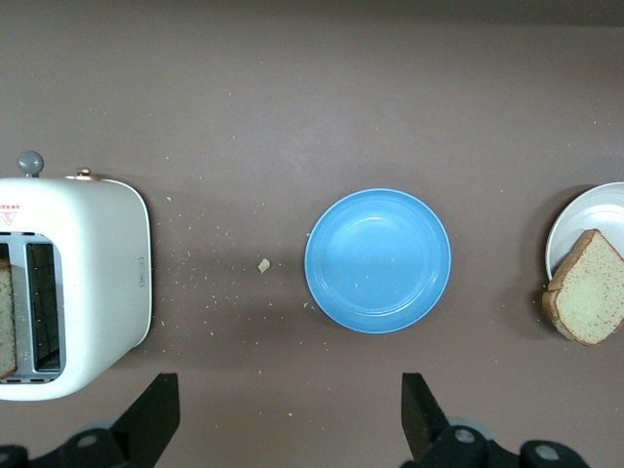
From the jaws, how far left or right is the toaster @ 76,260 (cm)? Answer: left: 21.8 cm
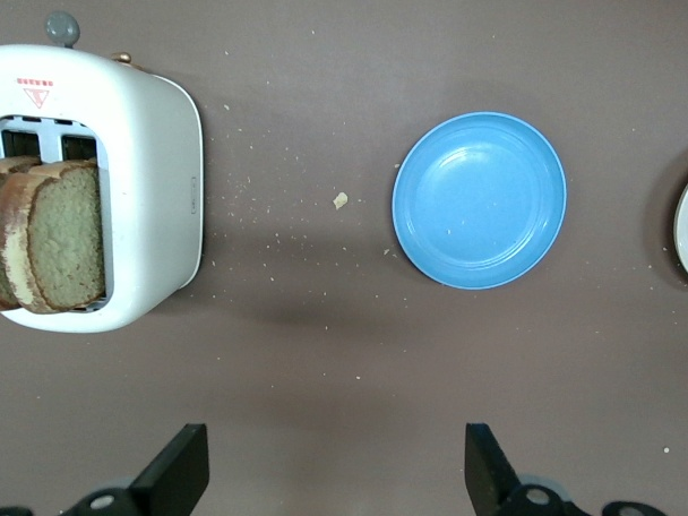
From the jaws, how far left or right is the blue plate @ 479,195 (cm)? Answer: right: 14.0 cm
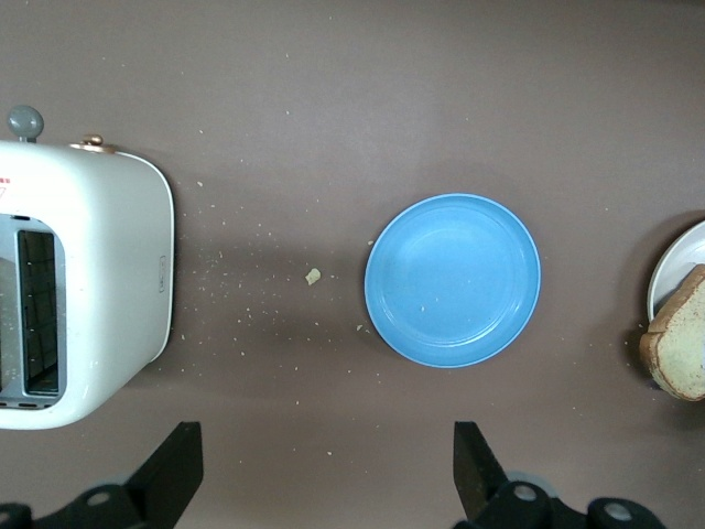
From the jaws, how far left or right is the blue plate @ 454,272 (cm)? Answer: right: 12.2 cm
